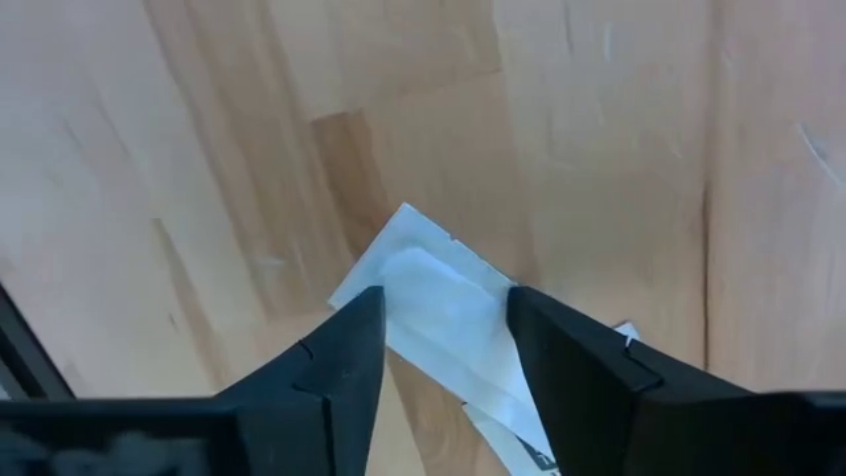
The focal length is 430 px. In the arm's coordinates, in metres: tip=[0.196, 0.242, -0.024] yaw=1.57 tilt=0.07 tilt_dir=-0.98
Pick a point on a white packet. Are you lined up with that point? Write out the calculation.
White packet: pixel (436, 311)
Spot straight below the gripper: (462, 308)
Gap right in the image: about -0.006 m
Gap up in the image: about 0.011 m
Image right, in the arm's axes = (cos(yaw), sin(yaw)) = (cos(1.57), sin(1.57)) = (0.001, 1.000)
Image up, in the arm's axes = (-sin(yaw), cos(yaw)) = (-1.000, 0.001)
Move = gap right * image right + gap up * image up = -0.006 * (0.001, 1.000) + 0.011 * (-1.000, 0.001) = (-0.011, -0.006) m
Target = tip + move = (0.196, 0.242) + (-0.011, -0.006) = (0.185, 0.236) m
Length of the move = sqrt((-0.011)^2 + (-0.006)^2) = 0.013 m
Lined up (within 0.02 m)? 0.013 < 0.02, so yes
